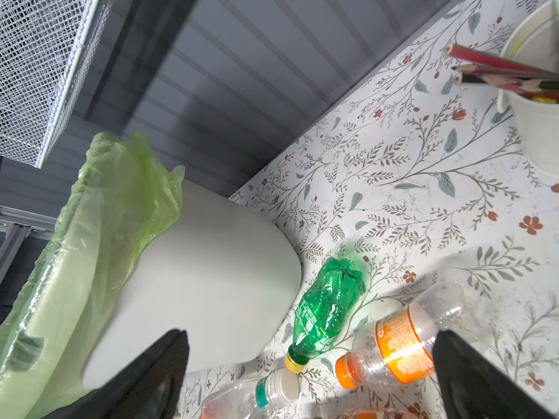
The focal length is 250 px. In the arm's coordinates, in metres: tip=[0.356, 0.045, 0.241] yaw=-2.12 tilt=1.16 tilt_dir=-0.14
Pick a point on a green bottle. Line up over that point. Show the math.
Green bottle: at (336, 291)
Spot straight below the gripper: (470, 350)
Offset right in the picture ≈ -0.121 m
Offset up in the picture ≈ 0.062 m
Picture right, in the arm's axes = (cos(yaw), sin(yaw)) = (cos(-2.12), sin(-2.12)) = (-0.522, -0.853)
Picture up, in the arm's axes = (-sin(yaw), cos(yaw)) = (0.853, -0.522)
Move = offset right × picture right + offset up × picture up = -0.121 × (-0.522, -0.853) + 0.062 × (0.853, -0.522) = (0.116, 0.071) m
New position = tip + move = (0.356, 0.045) + (0.116, 0.071) = (0.472, 0.116) m
Length of the move = √(0.116² + 0.071²) = 0.136 m
Lined up before the move (within 0.02 m)? 0.136 ≥ 0.02, so no
